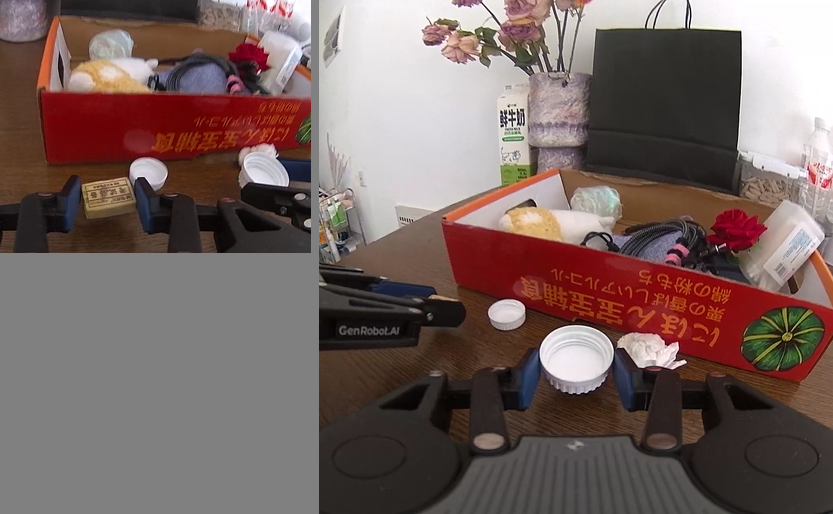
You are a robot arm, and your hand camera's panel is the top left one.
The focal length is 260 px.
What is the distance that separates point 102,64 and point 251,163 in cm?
15.7

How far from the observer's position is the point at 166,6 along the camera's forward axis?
0.459m

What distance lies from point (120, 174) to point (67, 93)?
0.269ft

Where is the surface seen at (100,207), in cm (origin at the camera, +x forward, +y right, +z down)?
(13.5, -2.8, 4.4)

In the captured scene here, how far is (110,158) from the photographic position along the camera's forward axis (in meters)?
0.214

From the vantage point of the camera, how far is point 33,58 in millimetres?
376

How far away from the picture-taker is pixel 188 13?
472mm

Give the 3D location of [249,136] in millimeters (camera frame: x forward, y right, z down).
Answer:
(244, 91, 9)

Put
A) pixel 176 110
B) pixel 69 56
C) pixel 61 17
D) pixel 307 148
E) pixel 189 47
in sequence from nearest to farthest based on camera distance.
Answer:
pixel 176 110
pixel 307 148
pixel 61 17
pixel 69 56
pixel 189 47

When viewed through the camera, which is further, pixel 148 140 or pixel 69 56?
pixel 69 56

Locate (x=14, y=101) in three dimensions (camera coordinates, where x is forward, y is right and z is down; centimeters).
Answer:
(27.3, -16.1, -2.9)

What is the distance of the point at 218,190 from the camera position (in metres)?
0.215

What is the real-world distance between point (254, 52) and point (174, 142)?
6.97 inches

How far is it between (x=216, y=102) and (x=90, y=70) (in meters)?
0.113

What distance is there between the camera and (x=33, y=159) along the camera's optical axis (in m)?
0.206

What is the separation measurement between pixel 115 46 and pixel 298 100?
0.734 ft

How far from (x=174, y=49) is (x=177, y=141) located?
0.238 metres

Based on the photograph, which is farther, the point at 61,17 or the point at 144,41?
the point at 144,41

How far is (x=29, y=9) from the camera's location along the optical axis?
0.409 metres

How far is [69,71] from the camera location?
0.342 meters

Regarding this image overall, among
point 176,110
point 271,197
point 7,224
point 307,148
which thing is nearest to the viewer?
point 7,224

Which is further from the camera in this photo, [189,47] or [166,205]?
[189,47]

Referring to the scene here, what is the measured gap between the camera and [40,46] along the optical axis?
1.393ft
